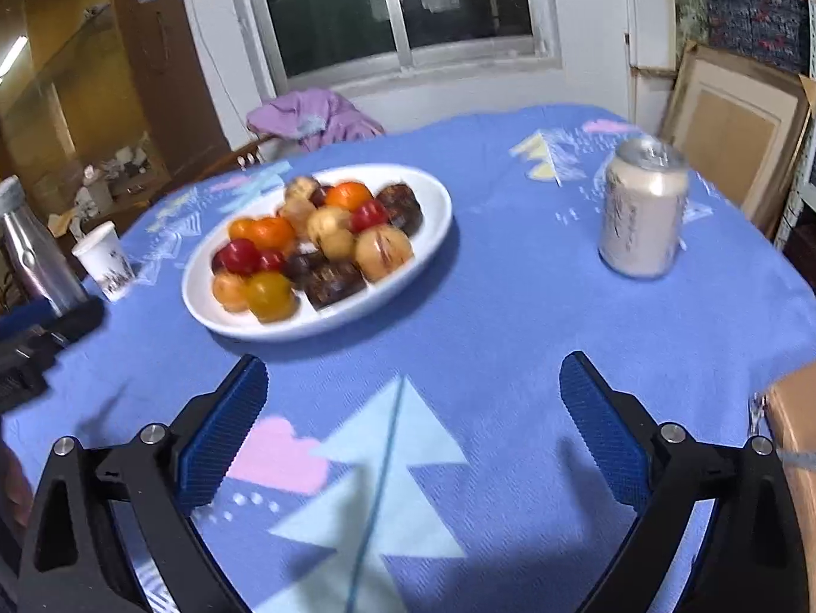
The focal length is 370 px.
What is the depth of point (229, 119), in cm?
134.5
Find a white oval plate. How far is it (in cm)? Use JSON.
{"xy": [308, 321], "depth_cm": 21.7}
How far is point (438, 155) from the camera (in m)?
0.48
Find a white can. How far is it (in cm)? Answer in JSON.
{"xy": [645, 179], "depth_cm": 20.0}
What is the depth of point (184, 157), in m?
1.12
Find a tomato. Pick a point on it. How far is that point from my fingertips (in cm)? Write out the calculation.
Where the fingertips would meet: at (418, 354), depth ~ 12.9 cm
Tomato: at (371, 214), depth ~ 30.0 cm
Ahead = object depth - fingertip depth = 30.0 - 12.9 = 17.1 cm
Right of the fingertips ~ -3.7 cm
Down from the fingertips ~ -6.8 cm
Distance = sqrt(ahead**2 + right**2 + down**2) = sqrt(17.1**2 + (-3.7)**2 + (-6.8)**2) = 18.8 cm
